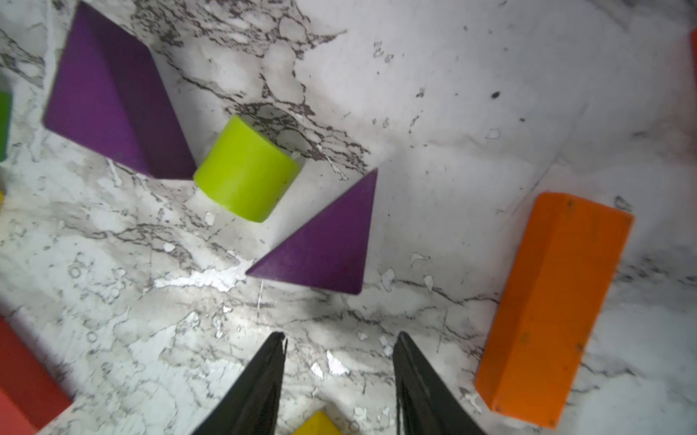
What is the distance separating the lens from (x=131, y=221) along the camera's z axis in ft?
0.371

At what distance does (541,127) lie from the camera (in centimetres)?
10.5

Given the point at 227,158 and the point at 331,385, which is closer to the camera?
the point at 227,158

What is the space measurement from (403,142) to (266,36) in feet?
0.239

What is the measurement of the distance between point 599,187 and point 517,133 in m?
0.043

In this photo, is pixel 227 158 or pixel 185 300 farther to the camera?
pixel 185 300

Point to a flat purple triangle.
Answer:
(323, 248)

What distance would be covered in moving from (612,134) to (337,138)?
0.390 feet

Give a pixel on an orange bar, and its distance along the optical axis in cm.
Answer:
(546,308), 9.8 cm

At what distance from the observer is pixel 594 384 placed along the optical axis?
0.377ft

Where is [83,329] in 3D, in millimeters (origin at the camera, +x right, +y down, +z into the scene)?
(-125, 53, 118)

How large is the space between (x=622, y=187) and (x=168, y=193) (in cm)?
20.3

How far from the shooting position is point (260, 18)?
105 millimetres

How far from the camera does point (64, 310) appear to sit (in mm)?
117

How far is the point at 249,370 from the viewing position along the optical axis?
7.4 cm

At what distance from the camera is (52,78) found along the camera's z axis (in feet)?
0.359

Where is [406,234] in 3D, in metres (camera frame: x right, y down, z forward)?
(0.030, 0.009, 0.110)

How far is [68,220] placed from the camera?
11.4 centimetres
